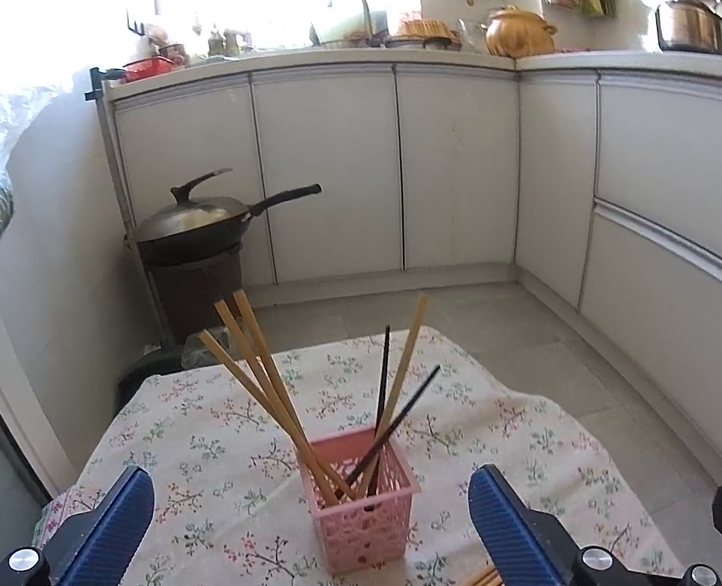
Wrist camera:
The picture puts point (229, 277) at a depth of 40.6 in.
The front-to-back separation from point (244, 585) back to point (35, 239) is 12.7 in.
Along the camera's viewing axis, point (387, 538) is 11.6 in out.
